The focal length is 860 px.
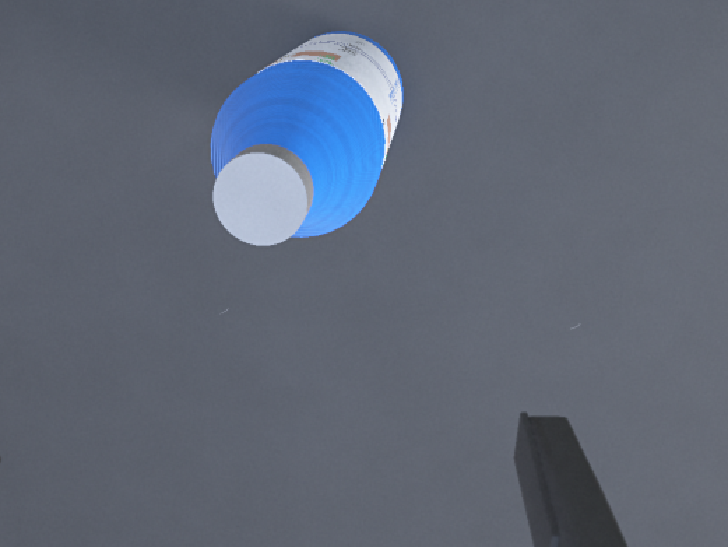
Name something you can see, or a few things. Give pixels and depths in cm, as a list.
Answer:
- bottle (305, 139): 29.1 cm

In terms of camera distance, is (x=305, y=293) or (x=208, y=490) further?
(x=208, y=490)

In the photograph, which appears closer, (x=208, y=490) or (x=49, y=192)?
(x=49, y=192)

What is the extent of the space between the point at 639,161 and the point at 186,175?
9.72 inches

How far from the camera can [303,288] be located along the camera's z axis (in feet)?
1.655

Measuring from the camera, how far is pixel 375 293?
1.643ft

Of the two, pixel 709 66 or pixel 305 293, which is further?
pixel 305 293

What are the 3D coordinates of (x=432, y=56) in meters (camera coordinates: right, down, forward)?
(0.036, -0.113, 0.451)

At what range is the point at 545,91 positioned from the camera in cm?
45.2

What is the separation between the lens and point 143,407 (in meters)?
0.544

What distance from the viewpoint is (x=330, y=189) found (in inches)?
11.81

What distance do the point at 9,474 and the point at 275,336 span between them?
0.217 meters

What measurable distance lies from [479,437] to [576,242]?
13.4 centimetres

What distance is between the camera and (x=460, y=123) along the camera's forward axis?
1.516ft

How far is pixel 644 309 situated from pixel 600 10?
16.5 centimetres

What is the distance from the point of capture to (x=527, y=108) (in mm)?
456

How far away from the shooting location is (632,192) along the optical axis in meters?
0.466

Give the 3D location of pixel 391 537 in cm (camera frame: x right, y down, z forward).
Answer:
(1.8, 17.1, 56.0)
